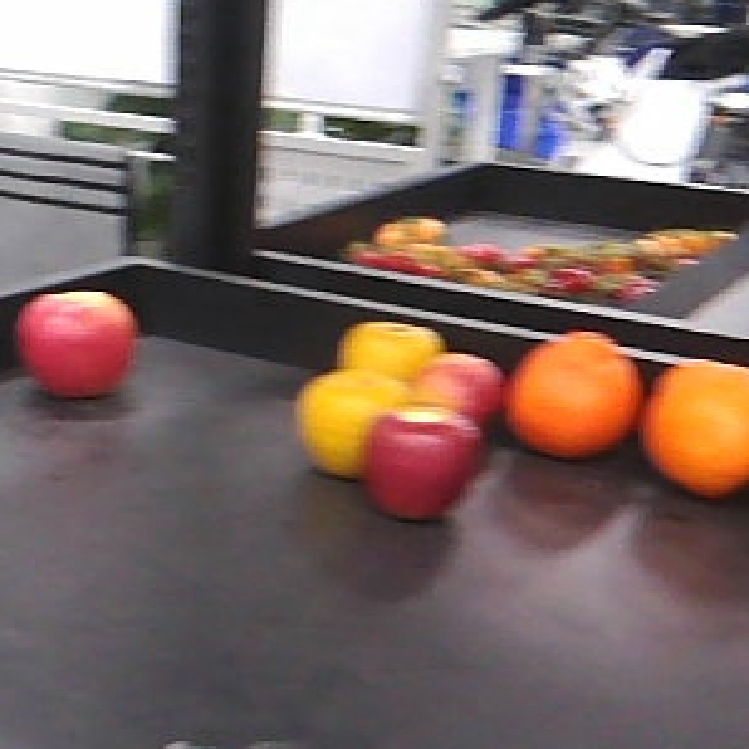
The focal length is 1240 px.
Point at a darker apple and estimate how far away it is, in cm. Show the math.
Pixel: (423, 461)
Endpoints: (423, 405), (423, 519)
Apparent size = 519 - 405 = 114 px
Real size ~ 7.7 cm
Depth = focal length * real size / apparent size = 1240 * 7.7 / 114 = 83.8 cm
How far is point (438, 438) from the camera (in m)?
0.82
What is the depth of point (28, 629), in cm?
69.5
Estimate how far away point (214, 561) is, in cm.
78.5
